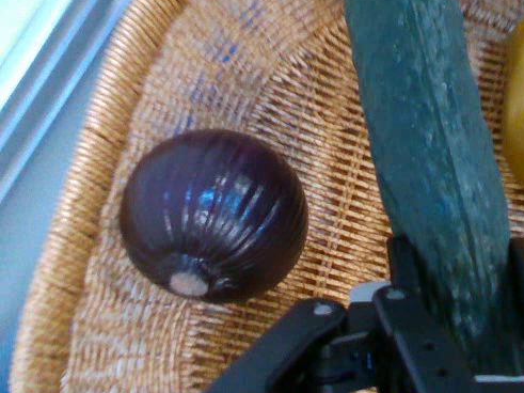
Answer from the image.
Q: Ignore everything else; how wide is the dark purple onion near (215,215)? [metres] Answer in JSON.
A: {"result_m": 0.08}
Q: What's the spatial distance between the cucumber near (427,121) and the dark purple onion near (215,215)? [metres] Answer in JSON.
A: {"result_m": 0.11}
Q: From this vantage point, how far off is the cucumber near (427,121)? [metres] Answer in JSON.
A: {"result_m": 0.17}
